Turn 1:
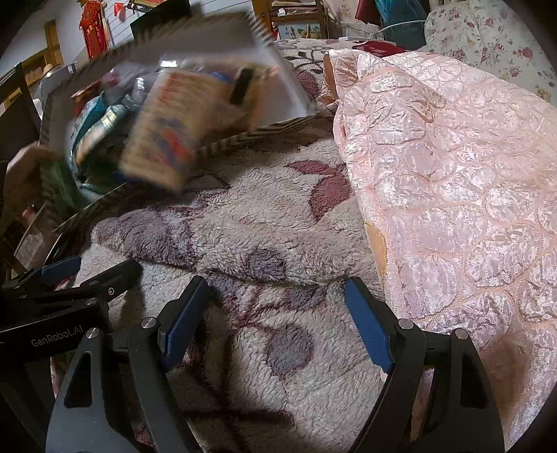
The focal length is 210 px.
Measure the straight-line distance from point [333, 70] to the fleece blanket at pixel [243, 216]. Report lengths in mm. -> About 199 millimetres apart.
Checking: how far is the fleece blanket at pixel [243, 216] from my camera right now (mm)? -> Roughly 149 millimetres.
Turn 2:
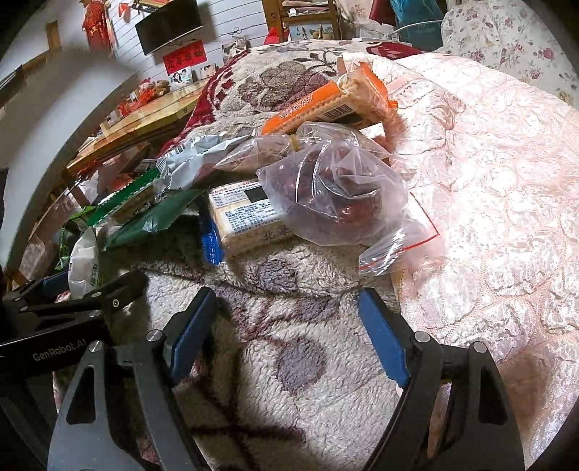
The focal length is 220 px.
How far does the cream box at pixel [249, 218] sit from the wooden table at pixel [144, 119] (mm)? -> Looks like 689 millimetres.
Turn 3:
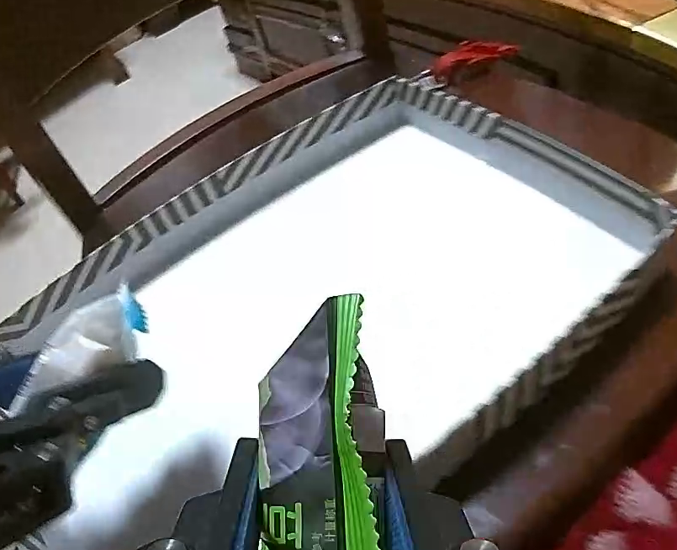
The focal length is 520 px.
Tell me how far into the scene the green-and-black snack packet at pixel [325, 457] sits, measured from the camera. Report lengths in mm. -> About 96 millimetres from the camera.
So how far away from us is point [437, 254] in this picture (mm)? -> 272 millimetres.
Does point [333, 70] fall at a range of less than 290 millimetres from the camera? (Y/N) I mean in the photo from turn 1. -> Y
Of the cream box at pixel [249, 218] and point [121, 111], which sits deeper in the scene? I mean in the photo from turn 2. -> Looks like point [121, 111].
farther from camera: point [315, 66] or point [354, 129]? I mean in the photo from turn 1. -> Point [315, 66], by depth.
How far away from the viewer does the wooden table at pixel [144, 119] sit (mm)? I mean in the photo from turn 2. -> Its depth is about 521 millimetres.
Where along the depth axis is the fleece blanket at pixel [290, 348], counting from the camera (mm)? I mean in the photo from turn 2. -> Looks like 97 millimetres.
